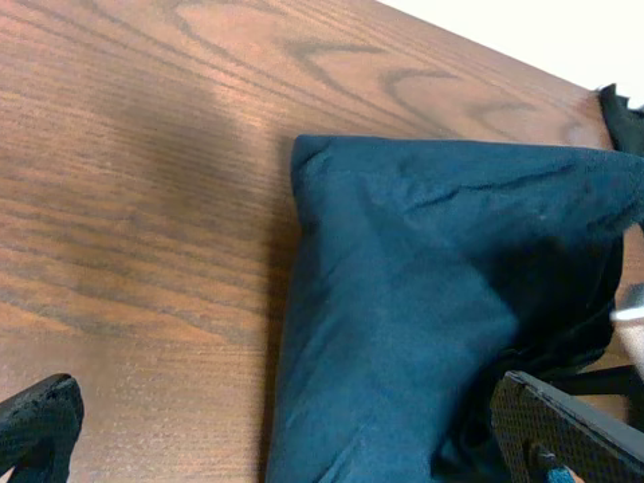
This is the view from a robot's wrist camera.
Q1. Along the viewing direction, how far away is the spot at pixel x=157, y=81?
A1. Approx. 30.3 centimeters.

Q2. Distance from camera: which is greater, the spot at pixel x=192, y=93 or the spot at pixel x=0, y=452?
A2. The spot at pixel x=192, y=93.

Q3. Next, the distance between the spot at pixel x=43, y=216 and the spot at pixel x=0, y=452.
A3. Approx. 21.6 centimeters.

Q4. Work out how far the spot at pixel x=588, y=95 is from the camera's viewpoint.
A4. Approx. 56.6 centimeters.

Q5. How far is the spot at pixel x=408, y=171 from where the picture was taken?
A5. Approx. 30.9 centimeters.

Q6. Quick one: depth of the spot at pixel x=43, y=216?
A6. Approx. 24.2 centimeters.

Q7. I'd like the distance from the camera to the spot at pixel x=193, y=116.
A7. Approx. 30.8 centimeters.

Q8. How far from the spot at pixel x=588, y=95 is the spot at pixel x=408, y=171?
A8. Approx. 39.7 centimeters.

